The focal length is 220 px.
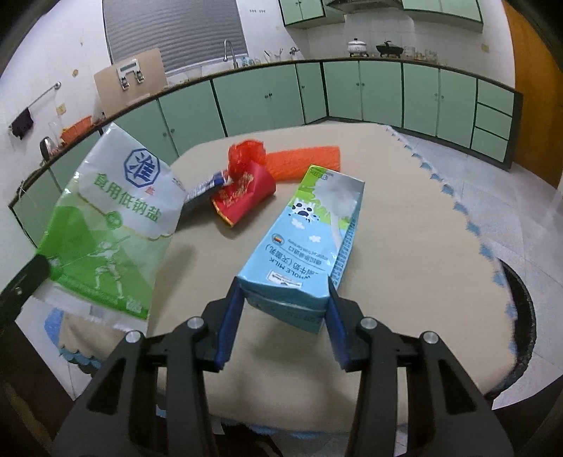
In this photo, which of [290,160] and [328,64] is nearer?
[290,160]

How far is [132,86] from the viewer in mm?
1009

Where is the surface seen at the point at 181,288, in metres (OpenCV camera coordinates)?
(-0.103, 0.059, 0.193)

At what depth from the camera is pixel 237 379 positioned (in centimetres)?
12.5

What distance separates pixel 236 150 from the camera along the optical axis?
0.275 m

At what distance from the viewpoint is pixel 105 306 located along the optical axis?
121 mm

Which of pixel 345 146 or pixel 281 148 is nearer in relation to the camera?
pixel 345 146

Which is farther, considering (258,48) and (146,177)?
(258,48)

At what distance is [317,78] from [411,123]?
3.681 feet

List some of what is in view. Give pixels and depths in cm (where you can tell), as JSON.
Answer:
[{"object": "red wrapper", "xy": [246, 193], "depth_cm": 24.4}, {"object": "orange net", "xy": [303, 162]}, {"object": "table", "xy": [405, 246], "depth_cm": 18.6}, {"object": "milk carton", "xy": [310, 239], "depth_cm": 13.1}]

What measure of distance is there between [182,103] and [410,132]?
6.639 feet

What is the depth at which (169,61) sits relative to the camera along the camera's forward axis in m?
1.292

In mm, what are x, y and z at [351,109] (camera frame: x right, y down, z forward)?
(750, -1320, 2022)

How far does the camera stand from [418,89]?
4.432ft

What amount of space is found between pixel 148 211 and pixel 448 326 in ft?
0.874

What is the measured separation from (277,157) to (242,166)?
0.074 m

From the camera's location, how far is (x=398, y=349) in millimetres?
61

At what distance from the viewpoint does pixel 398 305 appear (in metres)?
0.146
